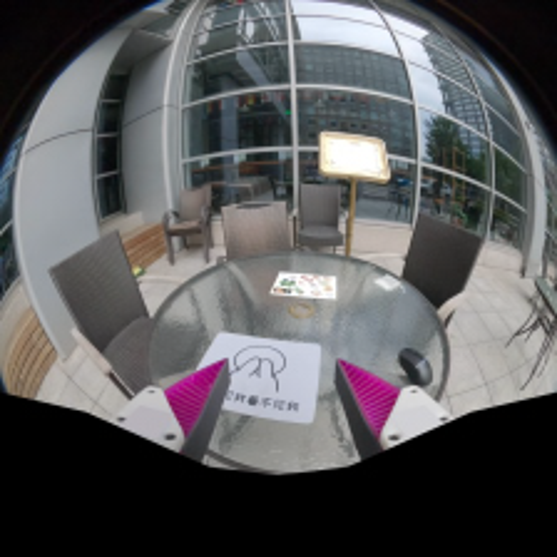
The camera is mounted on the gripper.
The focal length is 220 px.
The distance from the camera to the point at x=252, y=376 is 42.8 centimeters.
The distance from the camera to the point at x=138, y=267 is 259.8 centimeters.
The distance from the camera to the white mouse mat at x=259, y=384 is 41.0 centimeters.
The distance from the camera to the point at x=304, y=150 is 256.9 centimeters.
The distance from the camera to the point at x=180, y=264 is 281.9 centimeters.
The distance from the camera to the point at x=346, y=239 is 139.2 centimeters.
